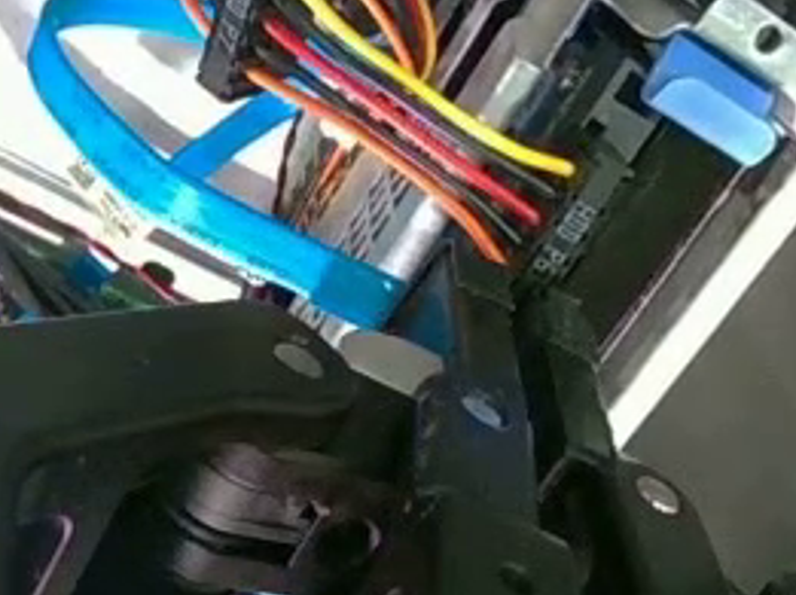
the blue plastic latch at (x=699, y=90) maximum length - 0.017 metres
